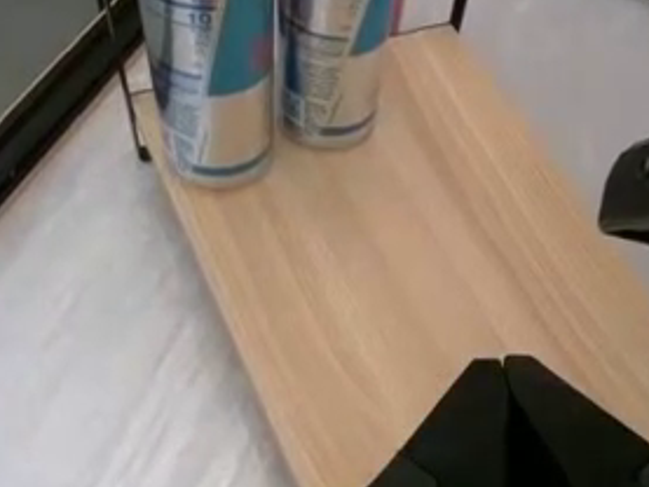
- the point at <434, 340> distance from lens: 34.1cm
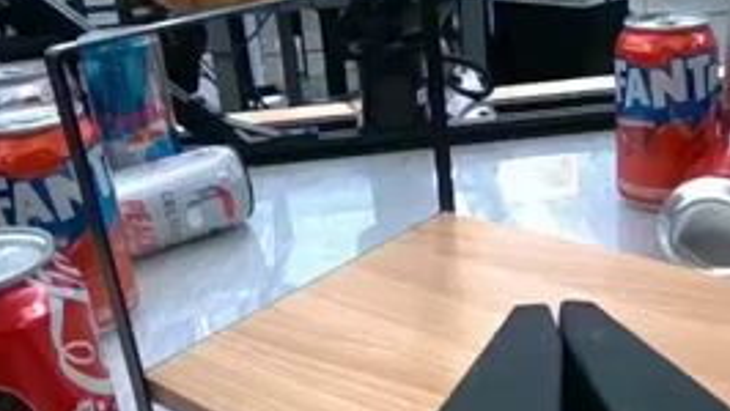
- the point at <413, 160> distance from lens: 76.0cm
